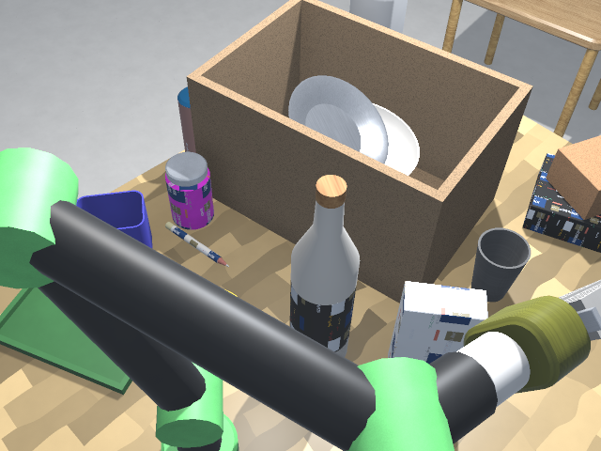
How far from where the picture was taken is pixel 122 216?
98.8cm

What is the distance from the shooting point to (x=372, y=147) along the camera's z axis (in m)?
1.00

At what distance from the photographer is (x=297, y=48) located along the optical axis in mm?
1089

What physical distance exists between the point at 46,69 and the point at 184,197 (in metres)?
1.56

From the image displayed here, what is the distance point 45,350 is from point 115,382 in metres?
0.11

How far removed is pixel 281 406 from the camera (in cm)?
42.2

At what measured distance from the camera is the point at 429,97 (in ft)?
3.30

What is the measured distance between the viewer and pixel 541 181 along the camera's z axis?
1030 mm

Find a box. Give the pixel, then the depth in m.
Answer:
(435, 319), 0.746 m

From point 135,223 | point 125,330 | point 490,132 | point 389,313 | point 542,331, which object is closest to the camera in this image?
point 542,331

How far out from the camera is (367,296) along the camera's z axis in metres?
0.95

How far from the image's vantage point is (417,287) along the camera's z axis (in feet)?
2.49

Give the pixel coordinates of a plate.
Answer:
(340, 115)

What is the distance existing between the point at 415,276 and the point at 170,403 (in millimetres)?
376

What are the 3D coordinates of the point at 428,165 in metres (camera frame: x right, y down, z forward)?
(0.205, -0.096, 1.093)

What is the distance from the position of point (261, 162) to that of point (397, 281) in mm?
243

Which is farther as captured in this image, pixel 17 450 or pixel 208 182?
pixel 208 182

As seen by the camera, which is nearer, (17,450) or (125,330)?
(125,330)

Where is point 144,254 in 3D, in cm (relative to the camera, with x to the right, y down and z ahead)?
(-10.2, 1.9, 44.5)
